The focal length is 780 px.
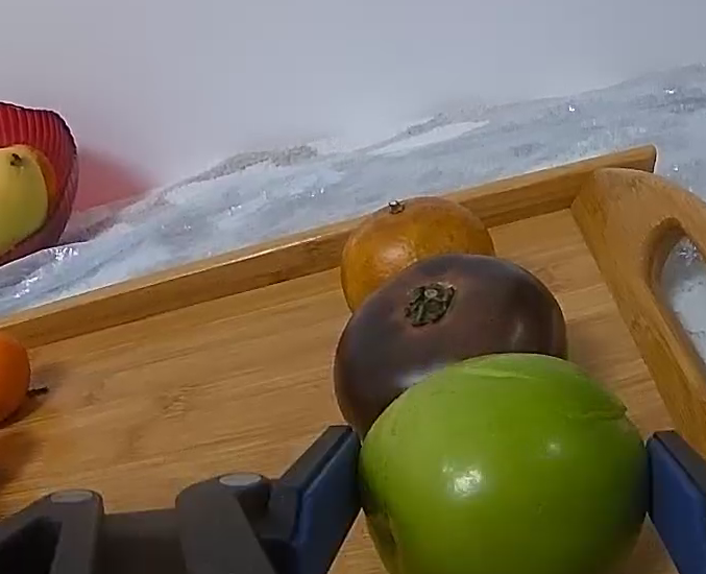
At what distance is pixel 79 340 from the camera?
36.4 centimetres

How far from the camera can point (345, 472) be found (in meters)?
0.13

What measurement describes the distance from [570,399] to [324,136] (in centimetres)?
58.3

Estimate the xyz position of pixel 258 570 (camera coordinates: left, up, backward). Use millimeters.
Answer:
(11, -30, -79)

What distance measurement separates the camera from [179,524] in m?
0.09

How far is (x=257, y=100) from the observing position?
0.67 meters

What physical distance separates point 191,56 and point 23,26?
175mm

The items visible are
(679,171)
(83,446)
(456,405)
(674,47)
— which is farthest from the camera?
(674,47)

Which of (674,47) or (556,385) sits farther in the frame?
(674,47)

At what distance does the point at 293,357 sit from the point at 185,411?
1.81 inches

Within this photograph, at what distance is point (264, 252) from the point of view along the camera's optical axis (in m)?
0.35

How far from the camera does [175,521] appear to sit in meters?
0.10

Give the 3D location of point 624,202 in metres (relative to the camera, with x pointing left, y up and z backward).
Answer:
(-0.101, 0.032, -0.278)

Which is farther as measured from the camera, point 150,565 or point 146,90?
point 146,90

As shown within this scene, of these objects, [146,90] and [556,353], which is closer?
[556,353]

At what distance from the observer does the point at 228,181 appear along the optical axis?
604mm

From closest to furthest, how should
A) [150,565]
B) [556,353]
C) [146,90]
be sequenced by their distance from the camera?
[150,565] → [556,353] → [146,90]

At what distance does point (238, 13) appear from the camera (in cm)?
63.6

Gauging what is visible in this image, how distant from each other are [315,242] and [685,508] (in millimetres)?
255

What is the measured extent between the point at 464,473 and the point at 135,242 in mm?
408

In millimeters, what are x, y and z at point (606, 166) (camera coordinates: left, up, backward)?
(-107, 51, -315)

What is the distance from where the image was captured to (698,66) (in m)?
0.60
